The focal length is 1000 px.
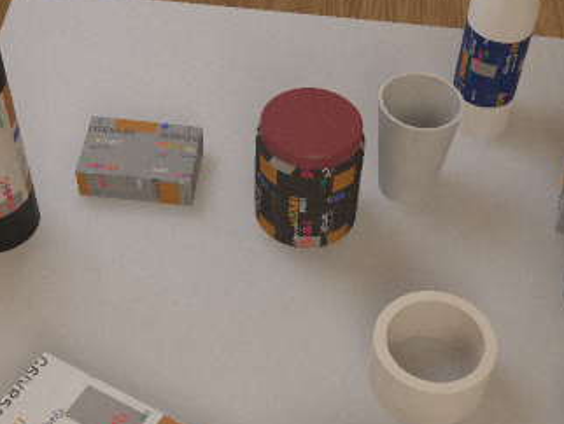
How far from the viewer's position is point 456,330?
0.784 metres

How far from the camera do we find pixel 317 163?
785 mm

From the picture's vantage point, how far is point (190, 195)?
0.879 meters

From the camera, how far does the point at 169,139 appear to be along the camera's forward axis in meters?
0.901

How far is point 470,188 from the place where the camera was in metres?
0.917

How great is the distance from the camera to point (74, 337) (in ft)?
2.603

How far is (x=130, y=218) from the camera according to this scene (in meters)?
0.878

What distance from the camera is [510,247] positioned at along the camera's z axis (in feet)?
2.856

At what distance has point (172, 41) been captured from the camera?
103.7cm
